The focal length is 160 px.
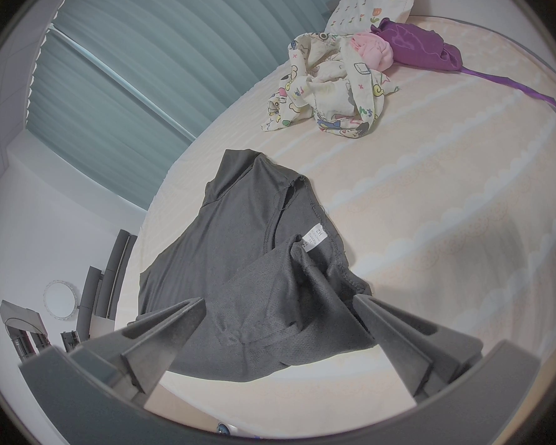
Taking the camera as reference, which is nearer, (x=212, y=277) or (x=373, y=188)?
(x=373, y=188)

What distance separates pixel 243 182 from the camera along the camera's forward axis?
295 mm

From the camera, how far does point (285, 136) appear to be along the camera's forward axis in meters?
0.30

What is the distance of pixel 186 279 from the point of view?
0.27m

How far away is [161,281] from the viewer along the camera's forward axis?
34.4 centimetres

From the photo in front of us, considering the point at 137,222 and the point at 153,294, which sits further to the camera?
the point at 137,222

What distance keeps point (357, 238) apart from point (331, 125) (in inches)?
6.59

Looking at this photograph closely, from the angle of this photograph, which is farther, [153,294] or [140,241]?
[140,241]

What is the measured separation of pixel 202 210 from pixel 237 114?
1.940 ft

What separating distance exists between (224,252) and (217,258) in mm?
17

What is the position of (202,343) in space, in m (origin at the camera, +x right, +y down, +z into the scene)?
(-0.102, 0.165, 0.178)

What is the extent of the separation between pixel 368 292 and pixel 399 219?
0.07 metres

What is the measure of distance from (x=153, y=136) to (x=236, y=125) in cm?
146.3

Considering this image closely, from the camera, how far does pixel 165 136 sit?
134.5 centimetres

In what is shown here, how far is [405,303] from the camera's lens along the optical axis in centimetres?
9.7

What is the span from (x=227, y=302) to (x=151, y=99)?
73.27 inches

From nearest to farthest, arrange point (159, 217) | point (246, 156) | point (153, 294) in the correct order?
point (246, 156), point (153, 294), point (159, 217)

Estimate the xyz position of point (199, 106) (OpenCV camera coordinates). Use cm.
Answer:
(-71.8, -106.7, 119.2)

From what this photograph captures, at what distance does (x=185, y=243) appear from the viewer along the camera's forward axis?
1.114ft

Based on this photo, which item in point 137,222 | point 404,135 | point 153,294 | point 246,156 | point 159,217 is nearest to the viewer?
point 404,135

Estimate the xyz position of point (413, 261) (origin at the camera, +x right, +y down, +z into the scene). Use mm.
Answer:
(109, 32, 106)

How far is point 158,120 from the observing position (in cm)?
119.8

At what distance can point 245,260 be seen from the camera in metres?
0.21
